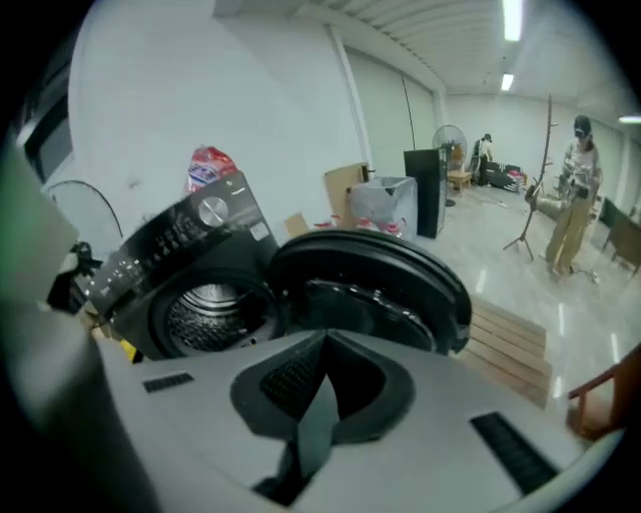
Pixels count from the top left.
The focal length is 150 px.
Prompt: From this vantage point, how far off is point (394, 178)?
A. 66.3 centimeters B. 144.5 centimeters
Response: B

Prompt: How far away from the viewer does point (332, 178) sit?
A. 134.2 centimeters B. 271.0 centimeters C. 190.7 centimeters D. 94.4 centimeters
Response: A

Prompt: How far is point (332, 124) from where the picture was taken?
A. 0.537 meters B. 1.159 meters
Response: B

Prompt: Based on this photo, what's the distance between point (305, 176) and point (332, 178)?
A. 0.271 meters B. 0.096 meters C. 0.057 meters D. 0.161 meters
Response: A

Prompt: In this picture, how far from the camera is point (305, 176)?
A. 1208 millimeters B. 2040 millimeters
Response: A

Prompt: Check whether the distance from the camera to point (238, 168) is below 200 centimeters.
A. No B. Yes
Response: B

